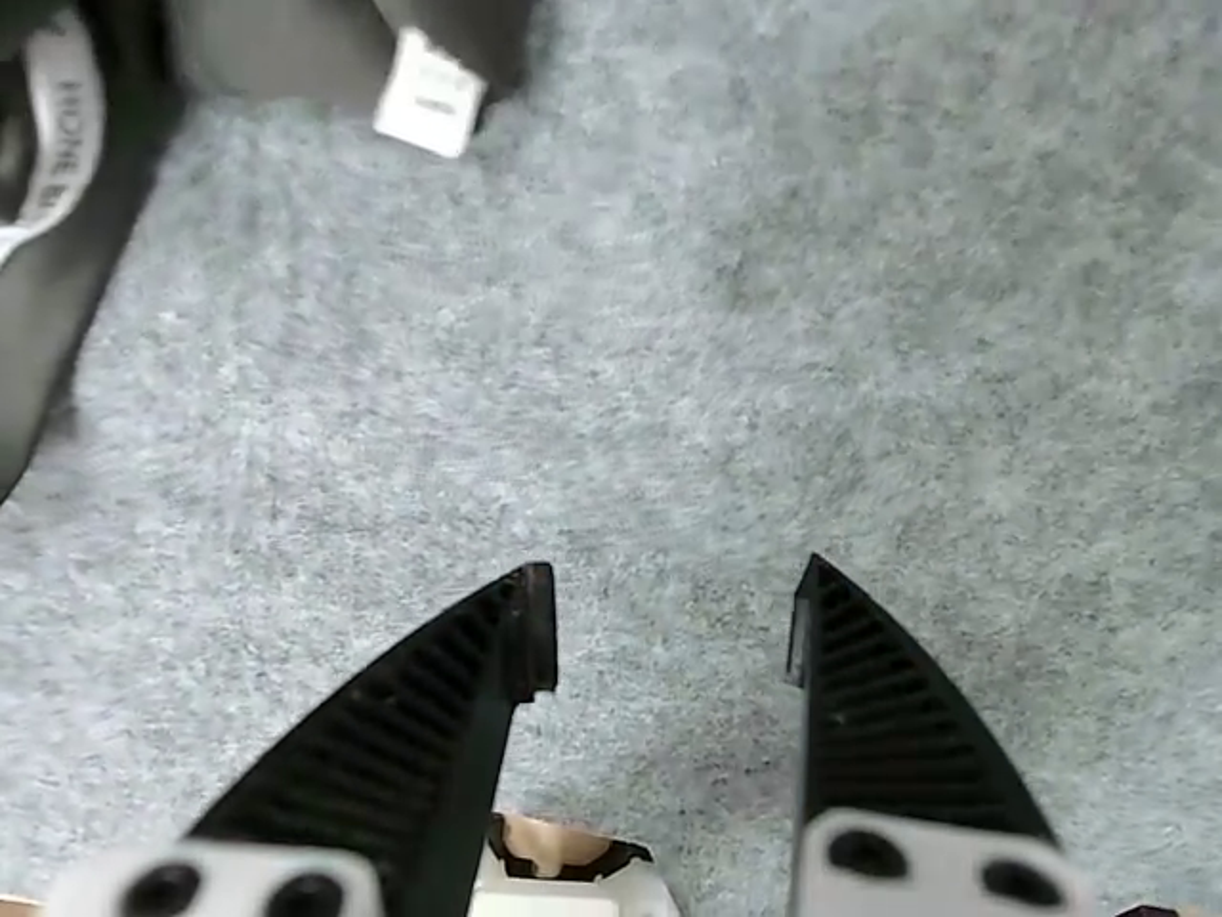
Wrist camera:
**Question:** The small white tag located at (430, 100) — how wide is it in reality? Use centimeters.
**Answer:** 1.4

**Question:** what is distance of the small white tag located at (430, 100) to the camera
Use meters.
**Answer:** 0.128

